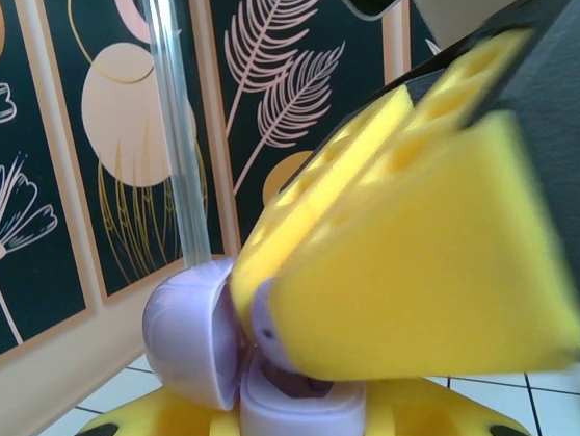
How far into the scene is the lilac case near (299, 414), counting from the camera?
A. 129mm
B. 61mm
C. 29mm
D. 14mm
B
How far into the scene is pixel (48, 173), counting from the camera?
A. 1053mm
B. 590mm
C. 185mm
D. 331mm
B
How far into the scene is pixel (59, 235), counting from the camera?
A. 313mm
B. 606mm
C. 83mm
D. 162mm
B
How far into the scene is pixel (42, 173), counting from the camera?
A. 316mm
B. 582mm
B
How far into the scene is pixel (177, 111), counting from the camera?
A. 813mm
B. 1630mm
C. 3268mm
A
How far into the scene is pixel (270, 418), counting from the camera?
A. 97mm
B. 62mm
B
